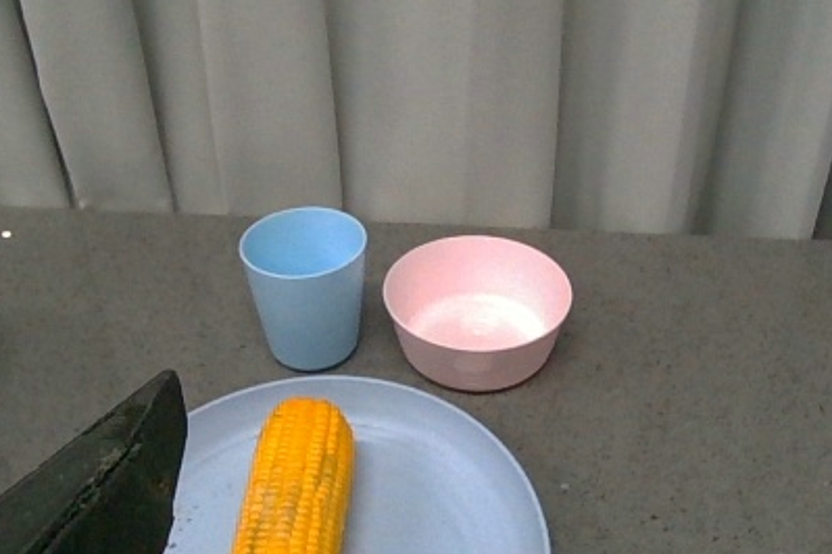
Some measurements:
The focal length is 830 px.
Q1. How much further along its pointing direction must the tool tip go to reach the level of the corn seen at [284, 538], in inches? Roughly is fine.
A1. That'd be 7 inches.

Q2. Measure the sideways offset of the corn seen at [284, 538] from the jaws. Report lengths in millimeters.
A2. I'd say 78 millimeters left.

